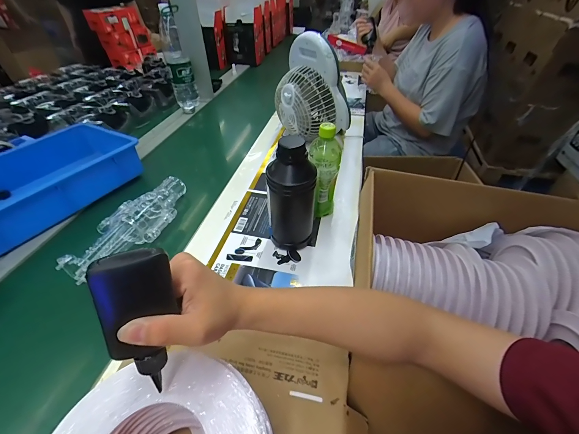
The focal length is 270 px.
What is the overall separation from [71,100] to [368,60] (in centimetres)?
108.9

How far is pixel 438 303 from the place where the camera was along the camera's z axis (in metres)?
0.493

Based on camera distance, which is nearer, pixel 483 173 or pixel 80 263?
pixel 80 263

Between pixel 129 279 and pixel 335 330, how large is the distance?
0.223m

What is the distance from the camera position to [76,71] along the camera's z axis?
1189 mm

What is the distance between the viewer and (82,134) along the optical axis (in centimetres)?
78.5

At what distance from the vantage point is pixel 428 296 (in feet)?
1.630

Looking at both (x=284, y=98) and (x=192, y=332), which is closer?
(x=192, y=332)

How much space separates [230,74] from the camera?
1.343 meters

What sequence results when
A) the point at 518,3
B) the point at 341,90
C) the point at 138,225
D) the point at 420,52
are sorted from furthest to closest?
the point at 518,3
the point at 420,52
the point at 341,90
the point at 138,225

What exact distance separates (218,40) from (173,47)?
53.9 cm

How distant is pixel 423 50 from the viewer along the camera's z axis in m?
1.019

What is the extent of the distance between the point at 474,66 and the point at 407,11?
33.5 centimetres

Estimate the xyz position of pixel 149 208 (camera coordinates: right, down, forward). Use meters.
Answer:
(-0.297, -0.018, 0.572)

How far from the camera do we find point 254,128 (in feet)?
5.677

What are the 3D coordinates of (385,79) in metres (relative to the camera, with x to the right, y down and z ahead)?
(0.367, -0.522, 1.026)

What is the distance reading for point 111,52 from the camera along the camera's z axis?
1414 millimetres

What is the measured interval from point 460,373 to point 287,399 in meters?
0.214

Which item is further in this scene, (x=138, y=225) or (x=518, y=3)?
(x=518, y=3)

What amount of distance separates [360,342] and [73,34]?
287.7 centimetres

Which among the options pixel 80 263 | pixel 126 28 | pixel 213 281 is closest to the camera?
pixel 213 281

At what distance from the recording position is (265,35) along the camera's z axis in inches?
63.58

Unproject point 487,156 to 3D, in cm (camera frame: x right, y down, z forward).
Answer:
(155.5, -47.1, 211.4)
